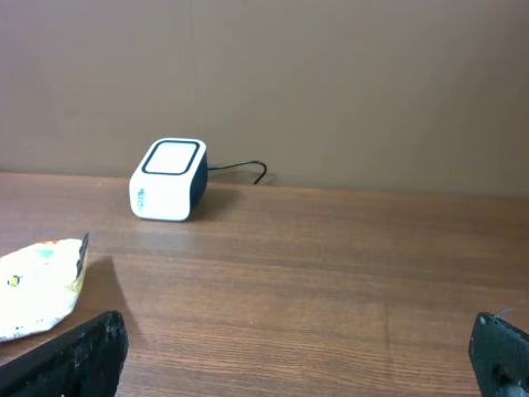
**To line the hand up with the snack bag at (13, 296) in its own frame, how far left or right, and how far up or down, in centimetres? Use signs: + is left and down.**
+25.0, +13.6

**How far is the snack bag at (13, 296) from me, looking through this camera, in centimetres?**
31.0

